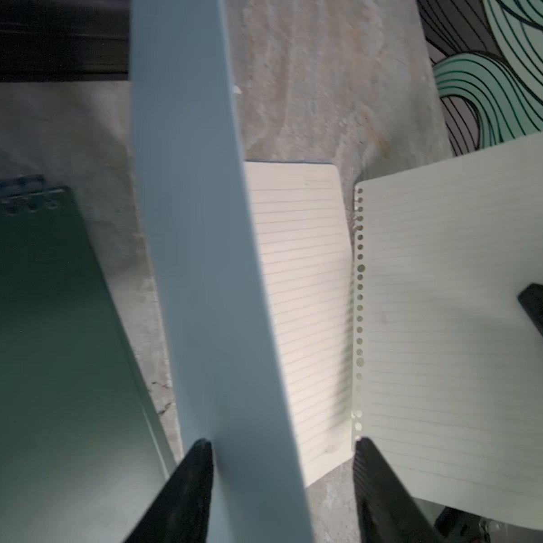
In gripper-forward terms, how far away is the lined page @ (485,428) from the tips? Roughly is fine. Use a full sentence. Along where the gripper points, the separation between its tips and the lined page @ (485,428) is 9 cm.
In gripper-forward terms, how far away is the dark green notebook from the tips? Roughly is fine. Use a full sentence. Along where the gripper points, the separation between its tips and the dark green notebook is 5 cm.
Would lining up on the dark green notebook mean heading right? No.
Determine the left-right offset of the lined page @ (485,428) from the fingertips. Roughly is fine. Use a full sentence. Centering the tool tip on the lined page @ (485,428) calls for a sideways translation of 15 cm right.
